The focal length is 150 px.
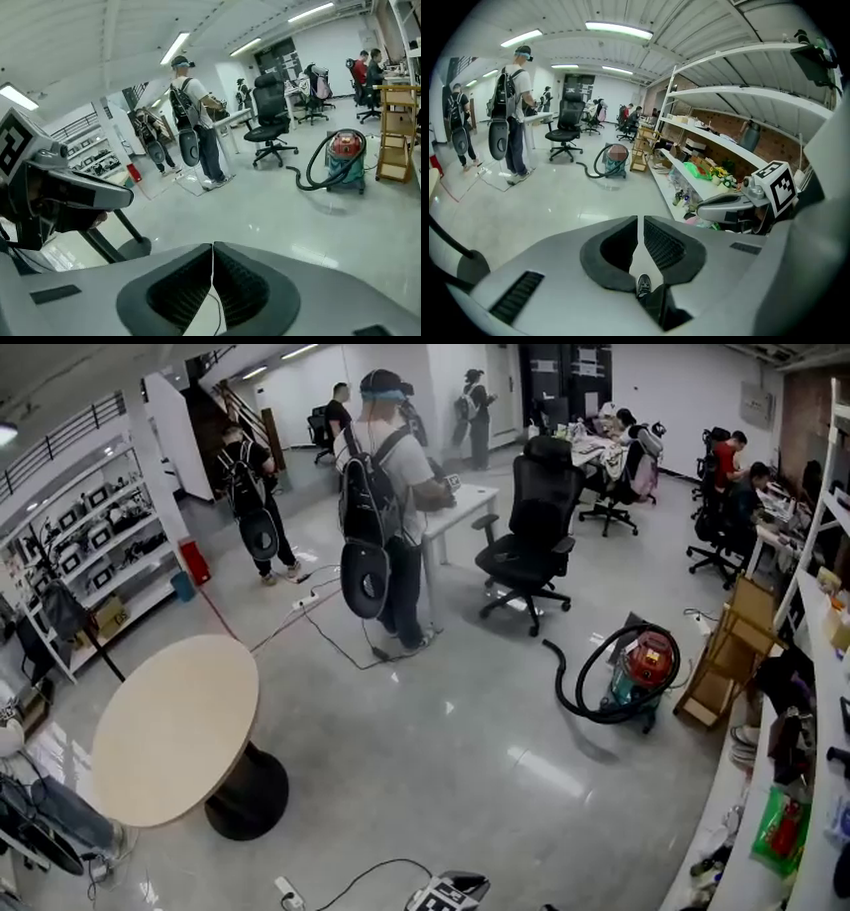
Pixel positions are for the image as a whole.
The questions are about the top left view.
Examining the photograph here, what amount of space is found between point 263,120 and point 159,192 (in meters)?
2.137

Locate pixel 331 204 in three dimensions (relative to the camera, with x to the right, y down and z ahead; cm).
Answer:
(98.4, 29.4, 101.1)

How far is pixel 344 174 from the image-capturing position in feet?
2.880

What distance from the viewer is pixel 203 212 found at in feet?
5.410

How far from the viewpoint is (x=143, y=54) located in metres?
2.995

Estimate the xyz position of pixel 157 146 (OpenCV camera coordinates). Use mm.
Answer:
(-1103, -448, 3055)

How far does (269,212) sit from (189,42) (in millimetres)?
4174

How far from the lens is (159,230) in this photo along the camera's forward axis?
1.610 metres

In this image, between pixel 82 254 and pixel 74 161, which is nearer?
pixel 82 254

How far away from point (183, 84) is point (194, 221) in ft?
5.124

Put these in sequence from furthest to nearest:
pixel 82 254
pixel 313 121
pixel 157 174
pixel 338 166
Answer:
pixel 157 174 > pixel 313 121 > pixel 82 254 > pixel 338 166

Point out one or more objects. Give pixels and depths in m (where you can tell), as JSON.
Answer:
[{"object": "hose", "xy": [314, 179]}, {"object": "vacuum cleaner", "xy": [348, 154], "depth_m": 0.906}]

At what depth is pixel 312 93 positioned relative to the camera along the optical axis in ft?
8.155

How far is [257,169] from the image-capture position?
2041mm

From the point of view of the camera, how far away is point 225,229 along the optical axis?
1.292 metres

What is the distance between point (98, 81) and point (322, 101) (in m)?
5.340

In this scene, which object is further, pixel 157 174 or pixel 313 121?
pixel 157 174

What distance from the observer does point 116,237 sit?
1.781 meters
